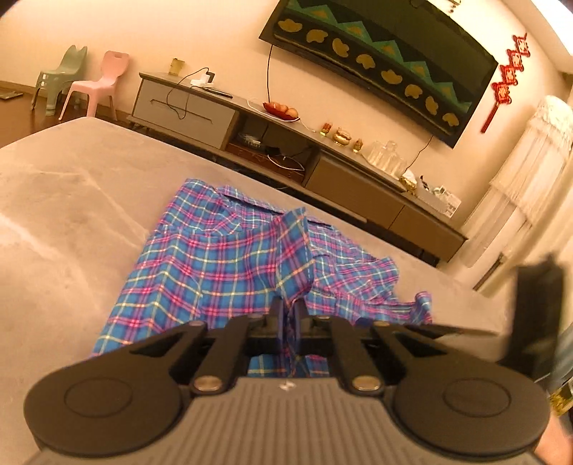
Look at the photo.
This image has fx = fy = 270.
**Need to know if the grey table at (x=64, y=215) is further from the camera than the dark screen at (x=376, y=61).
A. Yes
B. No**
B.

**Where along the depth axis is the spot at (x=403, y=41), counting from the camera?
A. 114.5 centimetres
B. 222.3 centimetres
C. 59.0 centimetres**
A.

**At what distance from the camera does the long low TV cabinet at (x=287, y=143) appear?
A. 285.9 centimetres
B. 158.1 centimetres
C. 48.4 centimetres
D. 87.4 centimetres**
B.

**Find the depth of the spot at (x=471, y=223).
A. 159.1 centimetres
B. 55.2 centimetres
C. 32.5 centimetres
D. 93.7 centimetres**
A.

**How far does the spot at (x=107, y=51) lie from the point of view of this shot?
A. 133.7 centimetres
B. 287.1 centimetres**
A.

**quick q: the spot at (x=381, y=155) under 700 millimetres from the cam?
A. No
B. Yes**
A.

